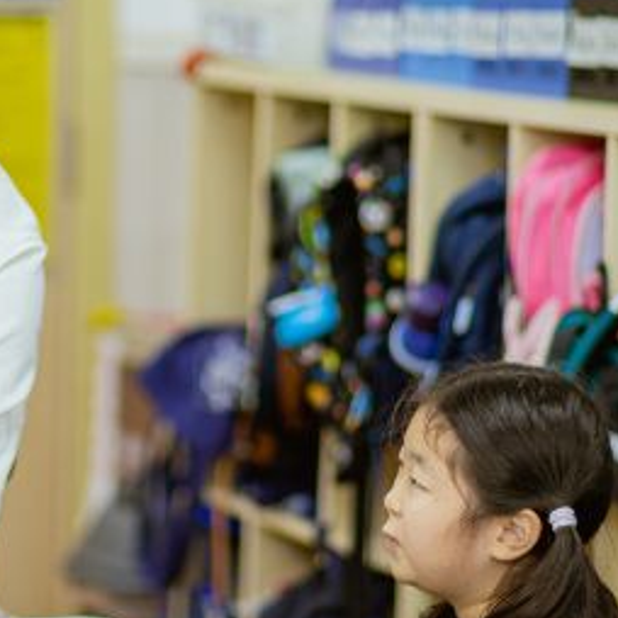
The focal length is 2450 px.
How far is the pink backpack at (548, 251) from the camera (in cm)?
352.7
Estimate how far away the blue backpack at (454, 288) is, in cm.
377.1
